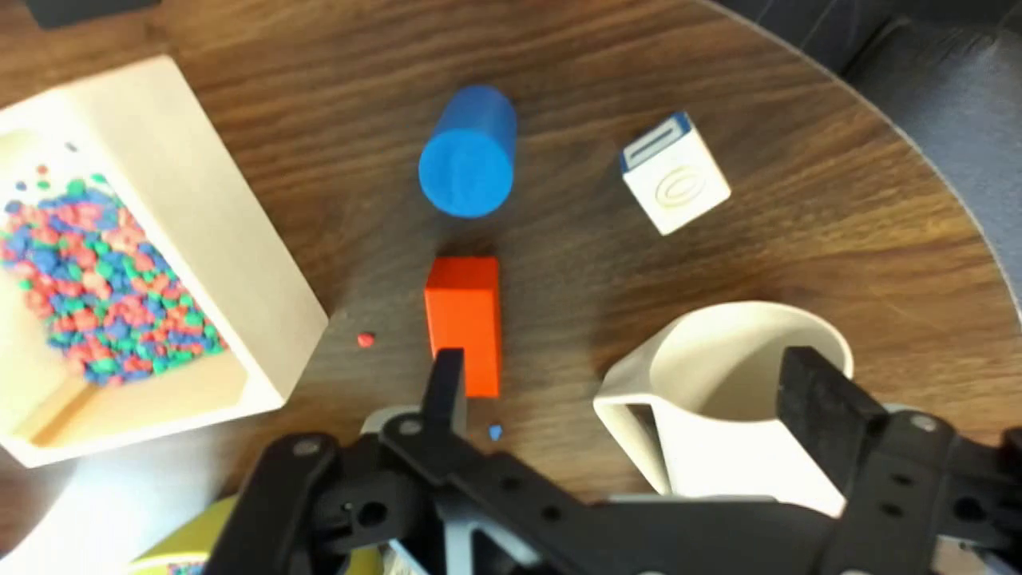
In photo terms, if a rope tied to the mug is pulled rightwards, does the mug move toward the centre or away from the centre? away from the centre
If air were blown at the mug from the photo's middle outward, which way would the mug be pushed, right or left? right
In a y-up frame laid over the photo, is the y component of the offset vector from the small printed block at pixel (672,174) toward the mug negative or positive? negative
